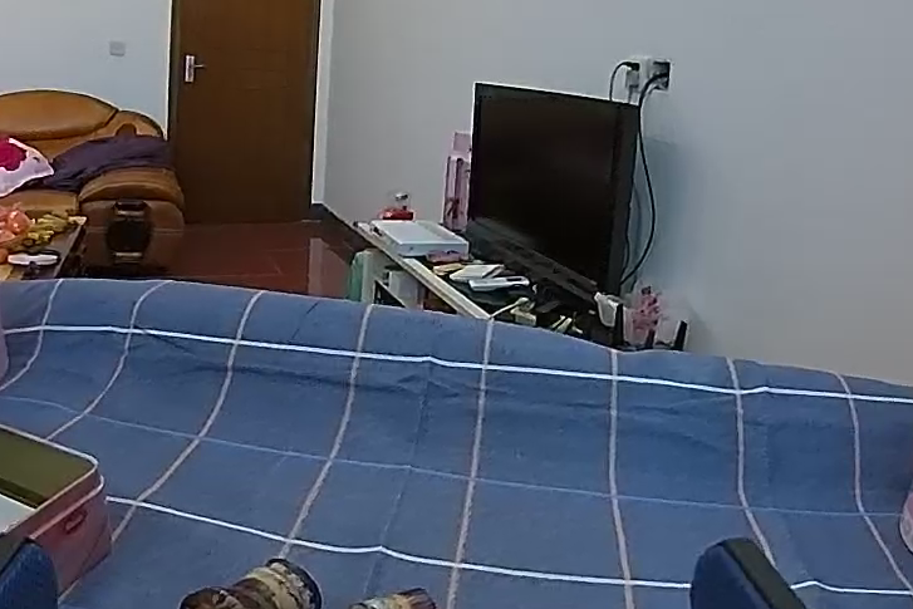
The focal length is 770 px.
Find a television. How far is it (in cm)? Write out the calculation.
Location: (553, 160)
Edge pixels: (540, 280), (559, 92)
Apparent size = sqrt((559 - 540)^2 + (280 - 92)^2) = 189 px
Real size: about 48.7 cm
Depth = focal length * real size / apparent size = 770 * 48.7 / 189 = 198.4 cm
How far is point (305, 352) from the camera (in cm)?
54.3
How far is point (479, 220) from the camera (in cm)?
233.0
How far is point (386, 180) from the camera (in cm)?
360.8
